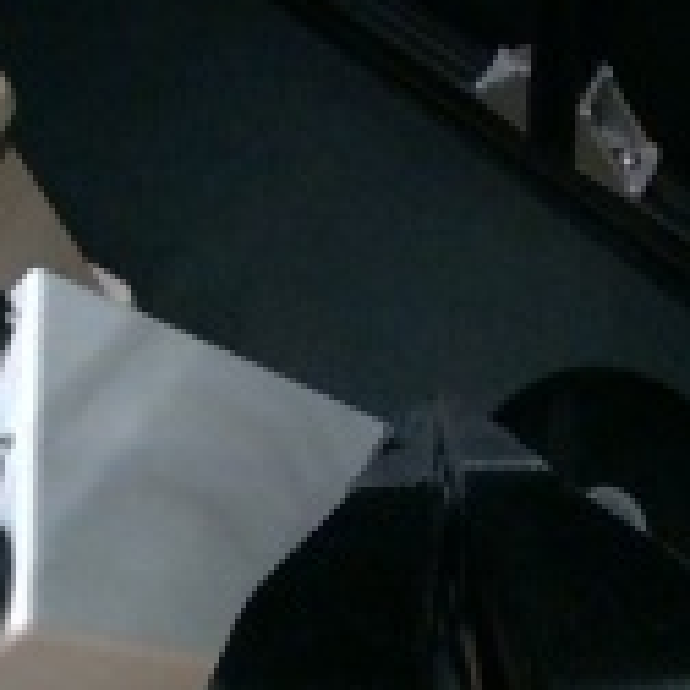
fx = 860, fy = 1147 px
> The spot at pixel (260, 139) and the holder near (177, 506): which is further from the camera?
spot at pixel (260, 139)
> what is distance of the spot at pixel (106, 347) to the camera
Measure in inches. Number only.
8.6
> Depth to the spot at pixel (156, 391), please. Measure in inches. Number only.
8.9
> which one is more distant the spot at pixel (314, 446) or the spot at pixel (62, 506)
spot at pixel (314, 446)
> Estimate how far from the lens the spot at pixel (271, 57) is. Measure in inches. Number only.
16.1
